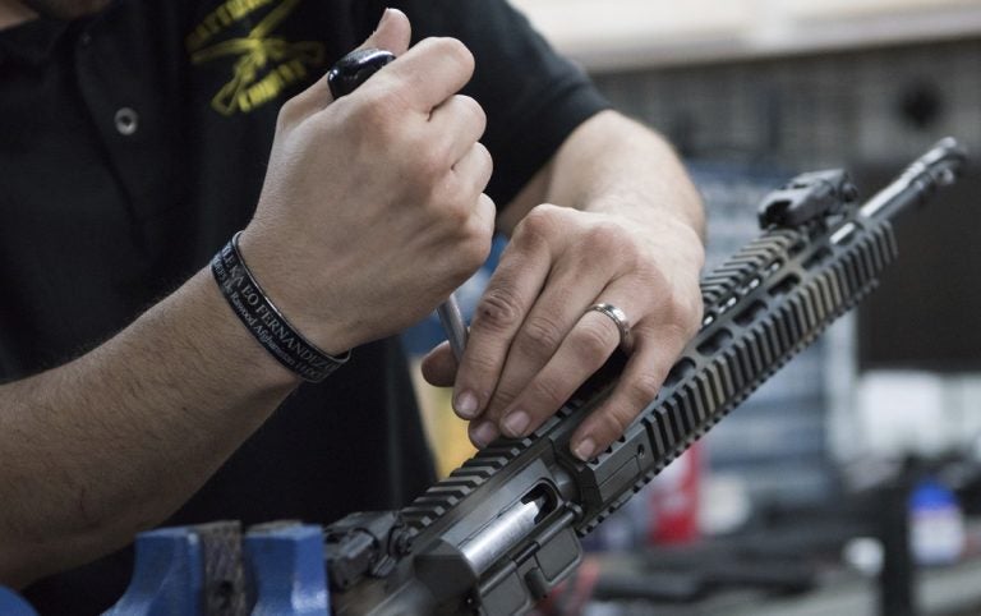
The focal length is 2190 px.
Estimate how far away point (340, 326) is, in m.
0.841
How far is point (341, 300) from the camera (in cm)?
83.5
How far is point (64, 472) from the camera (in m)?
0.894
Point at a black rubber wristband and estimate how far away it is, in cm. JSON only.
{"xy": [268, 318], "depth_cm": 83.4}
